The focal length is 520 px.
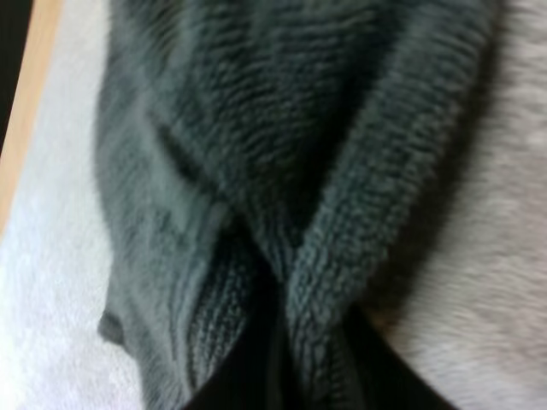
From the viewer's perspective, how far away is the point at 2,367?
1.435ft

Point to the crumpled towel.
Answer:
[282, 136]

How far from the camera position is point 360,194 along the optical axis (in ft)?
0.396
